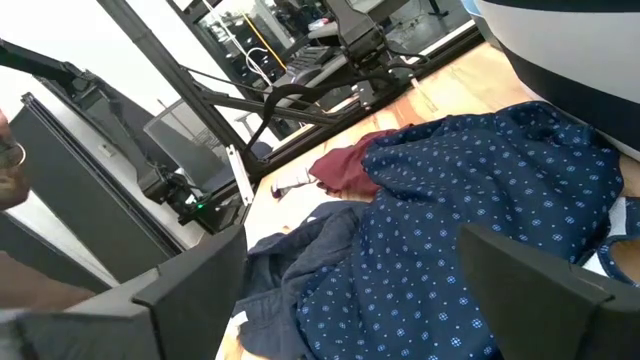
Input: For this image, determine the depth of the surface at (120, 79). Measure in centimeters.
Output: About 261.9cm.
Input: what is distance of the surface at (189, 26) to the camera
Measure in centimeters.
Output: About 330.1cm.
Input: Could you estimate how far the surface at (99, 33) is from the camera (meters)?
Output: About 2.513m.
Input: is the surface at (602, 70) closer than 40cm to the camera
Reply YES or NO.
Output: YES.
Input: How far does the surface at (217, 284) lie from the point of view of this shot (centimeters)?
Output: About 8.4cm.
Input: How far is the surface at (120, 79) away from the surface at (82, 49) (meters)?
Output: About 0.312m.
